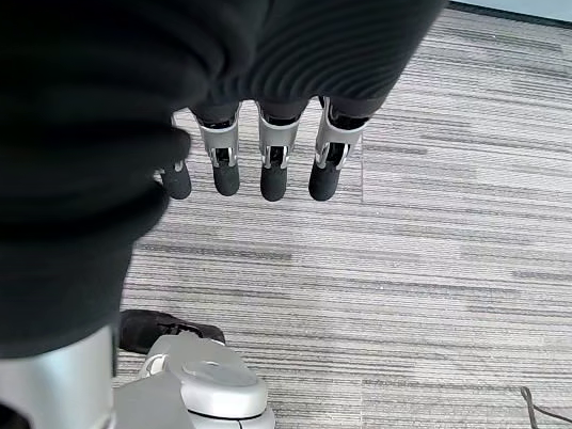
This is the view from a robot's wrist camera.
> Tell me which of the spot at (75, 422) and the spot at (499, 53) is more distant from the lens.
the spot at (499, 53)
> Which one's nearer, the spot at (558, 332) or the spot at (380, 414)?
the spot at (380, 414)
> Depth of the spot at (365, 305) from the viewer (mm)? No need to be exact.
573 millimetres
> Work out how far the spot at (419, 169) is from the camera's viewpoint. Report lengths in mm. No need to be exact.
659 millimetres
